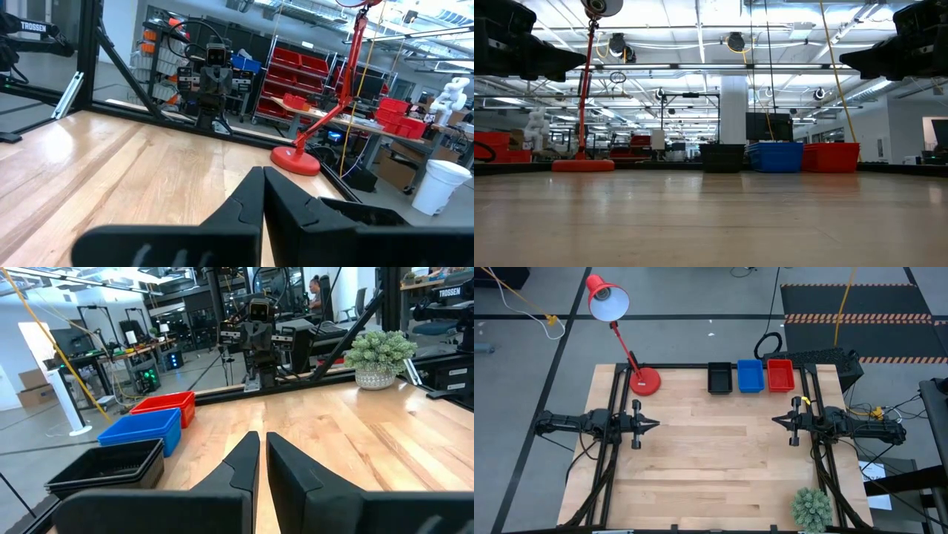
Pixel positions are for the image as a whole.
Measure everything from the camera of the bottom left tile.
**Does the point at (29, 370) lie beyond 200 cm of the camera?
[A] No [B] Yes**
B

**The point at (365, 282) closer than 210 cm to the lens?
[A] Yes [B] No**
B

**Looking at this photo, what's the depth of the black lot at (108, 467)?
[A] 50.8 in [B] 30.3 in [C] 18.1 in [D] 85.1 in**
C

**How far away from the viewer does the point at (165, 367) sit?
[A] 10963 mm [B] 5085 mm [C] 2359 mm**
B

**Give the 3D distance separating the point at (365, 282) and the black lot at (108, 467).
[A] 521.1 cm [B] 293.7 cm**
A

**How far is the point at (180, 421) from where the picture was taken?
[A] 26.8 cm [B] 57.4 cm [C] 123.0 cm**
B

